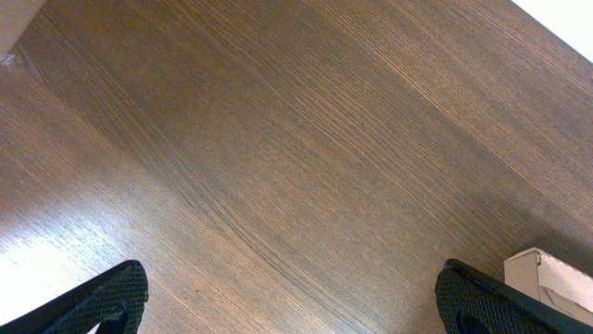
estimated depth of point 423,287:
35.4 cm
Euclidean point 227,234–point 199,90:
17.6 cm
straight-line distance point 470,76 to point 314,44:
18.6 cm
